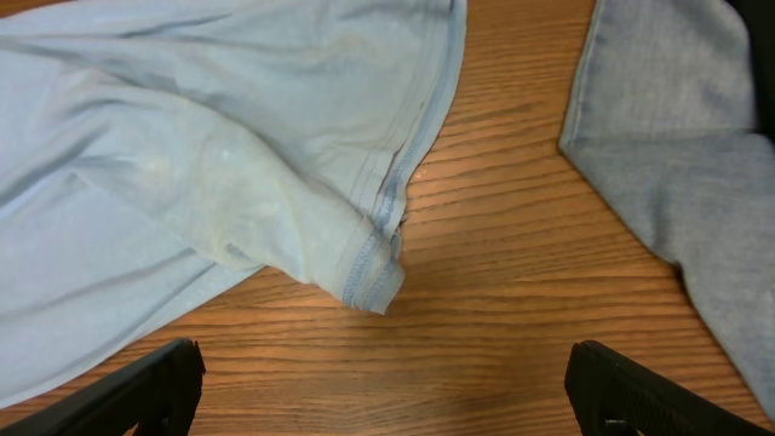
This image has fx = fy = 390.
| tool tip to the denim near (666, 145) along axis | 0.175 m. |
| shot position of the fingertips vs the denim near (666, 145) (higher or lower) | Lower. |
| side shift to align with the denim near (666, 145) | Right by 0.180 m. |
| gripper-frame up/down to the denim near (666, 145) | Up by 0.009 m. |
